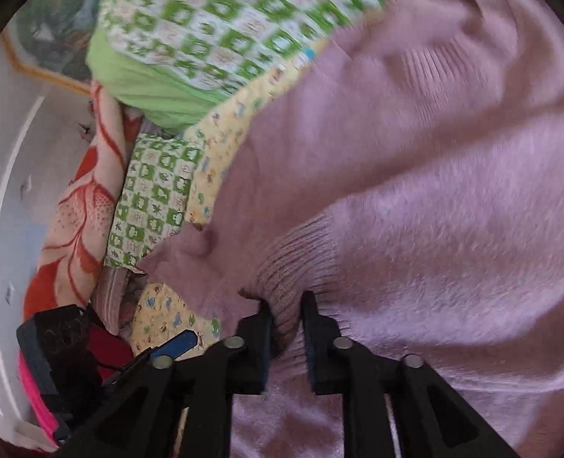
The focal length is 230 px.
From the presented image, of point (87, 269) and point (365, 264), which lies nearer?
point (365, 264)

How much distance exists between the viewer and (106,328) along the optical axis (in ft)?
1.511

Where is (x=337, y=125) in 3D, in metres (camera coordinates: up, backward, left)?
(0.081, -0.167, -0.043)

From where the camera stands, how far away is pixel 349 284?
13.1cm

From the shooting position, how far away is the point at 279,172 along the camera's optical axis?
0.670 feet

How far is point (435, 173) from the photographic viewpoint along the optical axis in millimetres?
108

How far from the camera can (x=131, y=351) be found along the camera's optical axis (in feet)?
1.700

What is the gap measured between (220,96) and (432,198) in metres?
0.390

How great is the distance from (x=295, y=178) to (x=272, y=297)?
0.106m

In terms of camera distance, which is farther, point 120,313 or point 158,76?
point 120,313

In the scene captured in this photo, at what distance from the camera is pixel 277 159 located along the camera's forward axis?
20.9 centimetres

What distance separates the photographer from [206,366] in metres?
0.063

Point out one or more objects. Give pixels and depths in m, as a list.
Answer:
- orange-patterned blanket (85,215): 0.444 m

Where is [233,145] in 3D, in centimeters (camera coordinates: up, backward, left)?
(12.4, -32.6, 7.2)

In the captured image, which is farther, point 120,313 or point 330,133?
point 120,313

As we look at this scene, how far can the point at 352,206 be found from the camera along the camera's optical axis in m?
0.139

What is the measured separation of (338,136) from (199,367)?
0.170m

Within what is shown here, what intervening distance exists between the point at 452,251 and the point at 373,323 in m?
0.060
